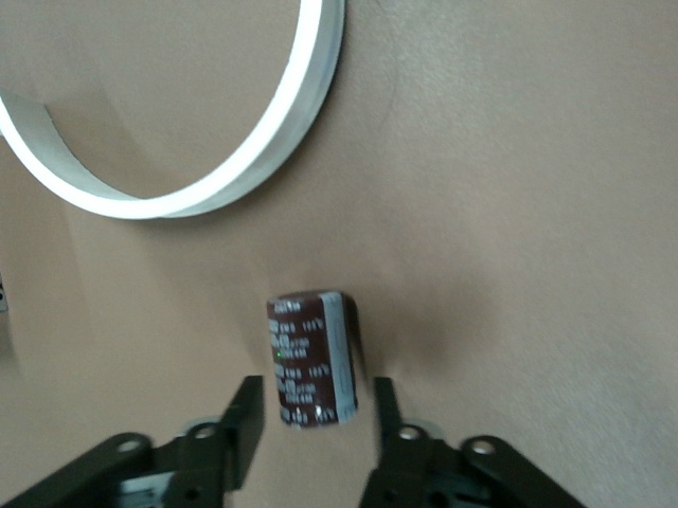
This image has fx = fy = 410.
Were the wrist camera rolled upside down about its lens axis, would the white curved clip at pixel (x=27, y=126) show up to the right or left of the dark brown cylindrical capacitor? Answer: right
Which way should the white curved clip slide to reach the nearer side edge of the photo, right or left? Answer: left
